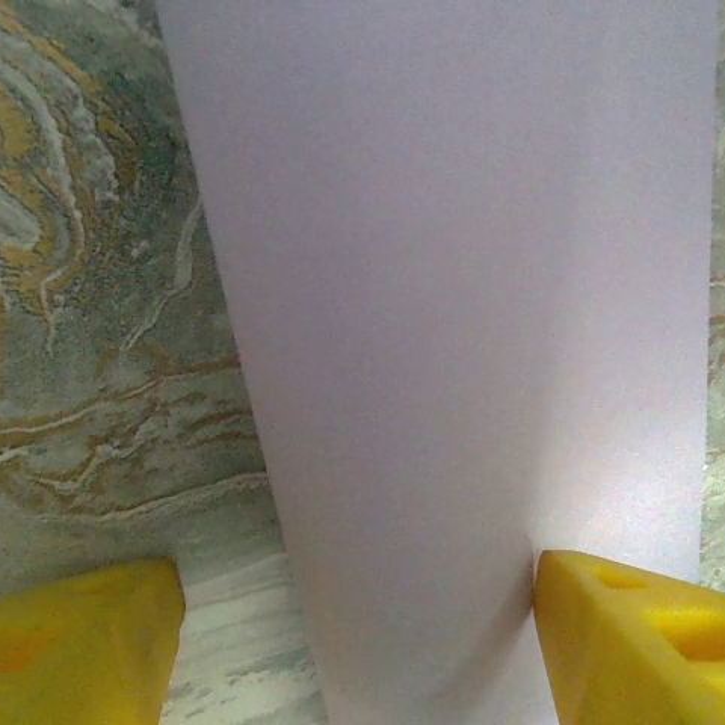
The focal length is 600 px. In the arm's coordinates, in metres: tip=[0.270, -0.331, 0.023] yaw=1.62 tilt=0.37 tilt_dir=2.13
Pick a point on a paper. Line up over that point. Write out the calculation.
Paper: at (458, 302)
Spot straight below the gripper: (352, 586)
Offset right in the image ≈ 0.013 m
Offset up in the image ≈ 0.044 m
Image right, in the arm's axes = (cos(yaw), sin(yaw)) = (cos(1.62), sin(1.62)) = (-0.049, 0.999)
Image up, in the arm's axes = (-sin(yaw), cos(yaw)) = (-0.999, -0.049)
Move = offset right × image right + offset up × image up = 0.013 × (-0.049, 0.999) + 0.044 × (-0.999, -0.049) = (-0.045, 0.011) m
Target = tip + move = (0.270, -0.331) + (-0.045, 0.011) = (0.225, -0.320) m
Length of the move = √((-0.045)² + 0.011²) = 0.046 m
Already lined up (within 0.02 m)? 0.046 ≥ 0.02, so no
